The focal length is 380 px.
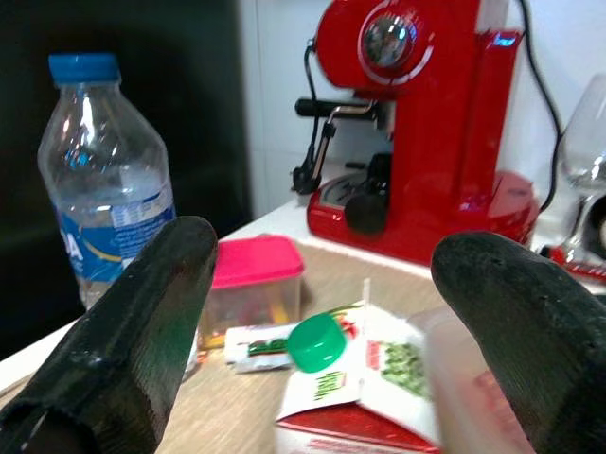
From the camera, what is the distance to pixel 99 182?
0.19 metres

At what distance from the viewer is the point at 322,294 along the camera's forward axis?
0.37 m

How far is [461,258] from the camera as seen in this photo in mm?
90

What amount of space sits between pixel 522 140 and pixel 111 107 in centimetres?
44.4

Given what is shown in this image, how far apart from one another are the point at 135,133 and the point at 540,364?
0.20 metres

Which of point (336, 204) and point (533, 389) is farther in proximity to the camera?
point (336, 204)

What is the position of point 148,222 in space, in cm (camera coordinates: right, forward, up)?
(-8.3, 20.6, 0.0)

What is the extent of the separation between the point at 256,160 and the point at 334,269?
0.38 m

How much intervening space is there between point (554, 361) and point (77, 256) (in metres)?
0.21

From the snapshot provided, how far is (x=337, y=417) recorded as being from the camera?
0.514 feet

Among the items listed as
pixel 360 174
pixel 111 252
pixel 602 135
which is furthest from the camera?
pixel 360 174

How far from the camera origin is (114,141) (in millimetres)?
188

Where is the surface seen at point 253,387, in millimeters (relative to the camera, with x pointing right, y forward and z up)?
(-34, 261, -112)

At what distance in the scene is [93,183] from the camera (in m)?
0.18

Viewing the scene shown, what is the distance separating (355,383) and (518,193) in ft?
1.17

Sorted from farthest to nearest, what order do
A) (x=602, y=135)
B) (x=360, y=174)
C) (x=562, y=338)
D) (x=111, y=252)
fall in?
(x=360, y=174) > (x=602, y=135) > (x=111, y=252) > (x=562, y=338)

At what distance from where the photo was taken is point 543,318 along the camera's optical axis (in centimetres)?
6.4

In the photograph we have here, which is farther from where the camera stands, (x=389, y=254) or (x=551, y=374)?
(x=389, y=254)

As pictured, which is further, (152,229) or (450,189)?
(450,189)

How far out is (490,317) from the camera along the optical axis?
8.0 centimetres

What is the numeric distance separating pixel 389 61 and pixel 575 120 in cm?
19.6

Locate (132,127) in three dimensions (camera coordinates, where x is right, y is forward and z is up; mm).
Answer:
(-88, 196, 49)

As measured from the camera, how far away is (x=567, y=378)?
6.0 cm
